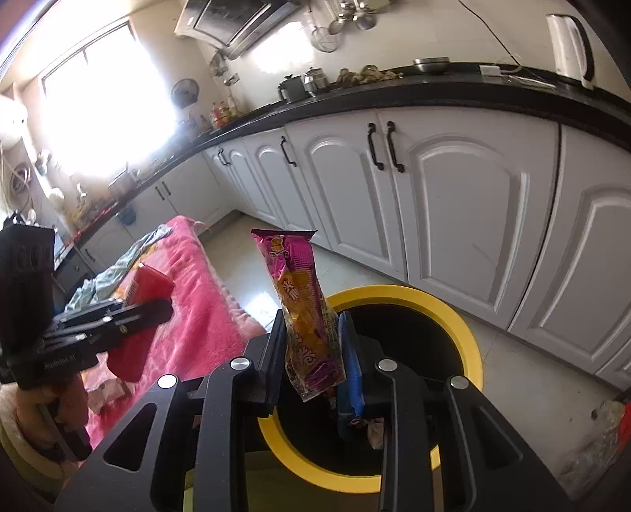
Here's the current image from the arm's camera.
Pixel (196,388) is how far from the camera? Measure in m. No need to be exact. roughly 0.07 m
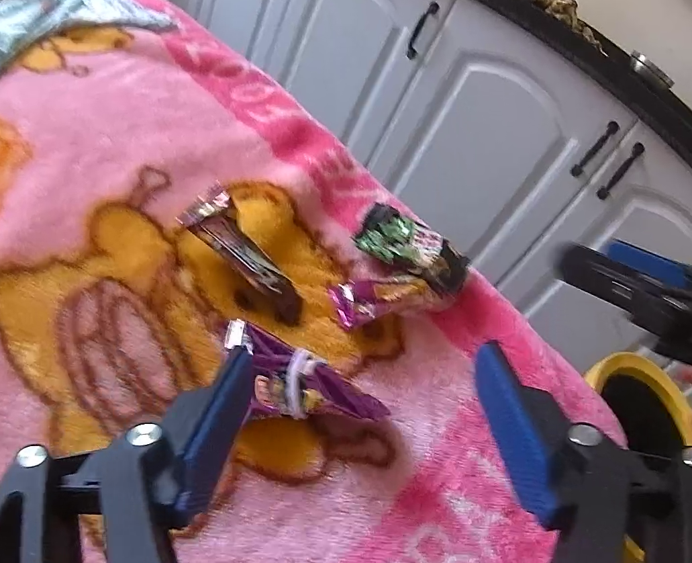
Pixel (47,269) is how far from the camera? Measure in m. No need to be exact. roughly 0.18 m
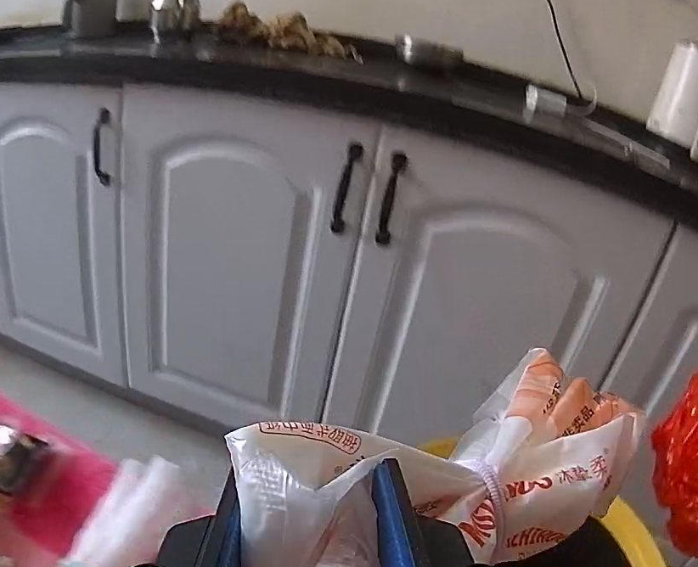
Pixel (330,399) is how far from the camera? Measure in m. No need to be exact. roughly 0.84 m
